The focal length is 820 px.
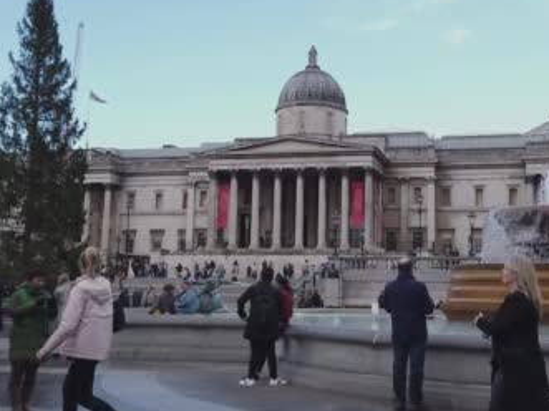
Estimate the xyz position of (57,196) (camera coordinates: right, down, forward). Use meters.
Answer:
(-7.94, -0.34, 30.85)

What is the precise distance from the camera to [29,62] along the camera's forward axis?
32937mm

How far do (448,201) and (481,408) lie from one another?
6791 centimetres

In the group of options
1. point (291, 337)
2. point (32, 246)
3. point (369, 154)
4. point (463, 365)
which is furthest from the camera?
point (369, 154)

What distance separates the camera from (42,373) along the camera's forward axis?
50.7 feet

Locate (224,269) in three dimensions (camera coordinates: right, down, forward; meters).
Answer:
(-4.05, 5.24, 68.39)

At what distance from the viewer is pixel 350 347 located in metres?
12.4

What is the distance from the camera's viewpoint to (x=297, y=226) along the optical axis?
71806 millimetres

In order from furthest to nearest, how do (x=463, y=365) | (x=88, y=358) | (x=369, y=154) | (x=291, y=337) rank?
(x=369, y=154) > (x=291, y=337) > (x=463, y=365) > (x=88, y=358)

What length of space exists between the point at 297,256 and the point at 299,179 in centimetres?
765

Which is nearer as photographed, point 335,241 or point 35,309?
point 35,309

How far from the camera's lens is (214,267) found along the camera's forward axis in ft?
219

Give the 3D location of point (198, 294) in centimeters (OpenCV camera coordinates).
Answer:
(-184, 215, 2027)

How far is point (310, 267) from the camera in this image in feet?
213

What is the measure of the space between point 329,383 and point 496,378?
5931 millimetres

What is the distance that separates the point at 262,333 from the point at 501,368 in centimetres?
694

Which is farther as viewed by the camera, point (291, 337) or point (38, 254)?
point (38, 254)

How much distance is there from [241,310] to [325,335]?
1.45 metres

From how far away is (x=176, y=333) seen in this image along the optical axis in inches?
691

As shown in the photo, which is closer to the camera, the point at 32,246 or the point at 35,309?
the point at 35,309

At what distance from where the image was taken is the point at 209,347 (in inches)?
685

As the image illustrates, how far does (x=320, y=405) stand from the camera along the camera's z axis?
36.8 feet

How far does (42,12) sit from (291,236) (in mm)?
46073
